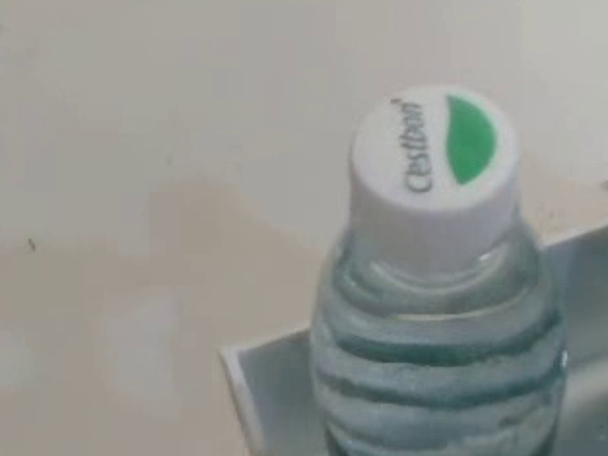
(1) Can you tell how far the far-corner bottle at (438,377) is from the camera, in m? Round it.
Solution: 0.26 meters
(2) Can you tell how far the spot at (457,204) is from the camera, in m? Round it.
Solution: 0.22 meters
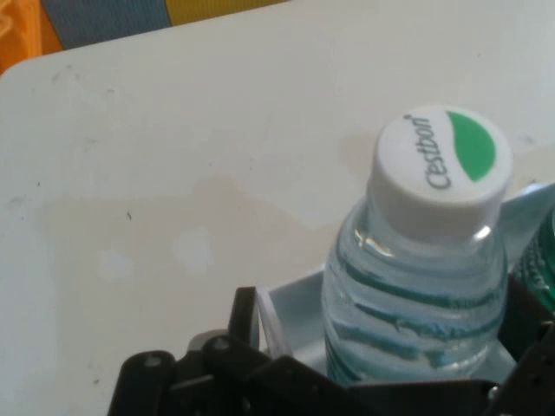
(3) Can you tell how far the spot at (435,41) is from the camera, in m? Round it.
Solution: 0.44 meters
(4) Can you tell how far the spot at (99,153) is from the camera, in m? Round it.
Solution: 0.38 meters
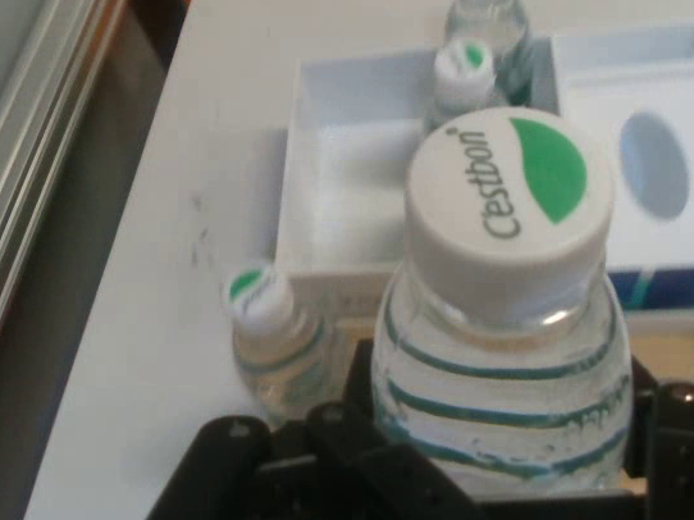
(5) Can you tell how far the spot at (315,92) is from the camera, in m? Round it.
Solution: 0.62 meters
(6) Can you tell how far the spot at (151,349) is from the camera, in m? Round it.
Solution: 0.58 meters
